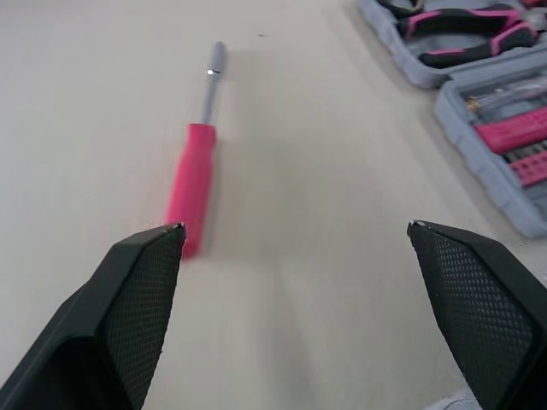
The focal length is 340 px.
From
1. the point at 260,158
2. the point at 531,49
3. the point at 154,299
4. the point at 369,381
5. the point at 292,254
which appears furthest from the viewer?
the point at 531,49

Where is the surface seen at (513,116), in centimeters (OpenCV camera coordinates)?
(16.6, -6.2, 22.6)

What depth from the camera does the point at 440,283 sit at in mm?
85

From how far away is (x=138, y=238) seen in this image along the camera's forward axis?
0.082 m

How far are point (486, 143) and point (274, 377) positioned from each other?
188 mm

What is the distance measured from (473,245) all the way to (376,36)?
254mm

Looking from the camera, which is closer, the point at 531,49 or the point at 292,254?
the point at 292,254

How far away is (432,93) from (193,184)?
0.185m

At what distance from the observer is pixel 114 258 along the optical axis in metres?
0.071

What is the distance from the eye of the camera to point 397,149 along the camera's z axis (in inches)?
8.90

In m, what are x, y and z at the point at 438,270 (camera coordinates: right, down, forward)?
(0.043, 0.017, 0.086)

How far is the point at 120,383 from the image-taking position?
6.2 cm

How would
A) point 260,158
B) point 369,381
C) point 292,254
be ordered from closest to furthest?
point 369,381, point 292,254, point 260,158

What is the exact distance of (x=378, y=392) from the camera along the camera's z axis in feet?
0.519

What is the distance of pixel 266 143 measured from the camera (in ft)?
0.741

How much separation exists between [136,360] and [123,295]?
15 mm

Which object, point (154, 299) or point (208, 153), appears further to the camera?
point (208, 153)

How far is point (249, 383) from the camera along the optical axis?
16.0cm

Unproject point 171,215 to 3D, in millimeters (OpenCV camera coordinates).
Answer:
(-57, 6, 190)

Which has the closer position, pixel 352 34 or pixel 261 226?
pixel 261 226

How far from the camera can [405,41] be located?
0.259 metres

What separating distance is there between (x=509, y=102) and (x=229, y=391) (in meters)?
0.258

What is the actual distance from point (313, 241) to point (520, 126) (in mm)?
155
